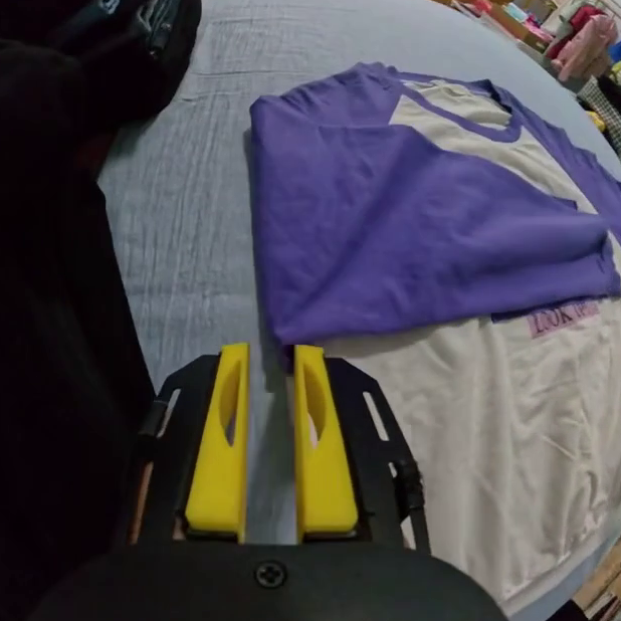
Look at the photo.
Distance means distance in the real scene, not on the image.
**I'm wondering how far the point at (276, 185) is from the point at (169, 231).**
It comes to 0.094 m.

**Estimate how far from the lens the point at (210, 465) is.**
Approximately 0.065 m.

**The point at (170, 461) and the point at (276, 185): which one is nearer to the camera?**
The point at (170, 461) is the nearer one.

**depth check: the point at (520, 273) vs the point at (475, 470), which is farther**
the point at (520, 273)

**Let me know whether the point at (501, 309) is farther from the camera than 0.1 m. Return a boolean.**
True

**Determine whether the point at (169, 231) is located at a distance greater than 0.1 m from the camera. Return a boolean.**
True

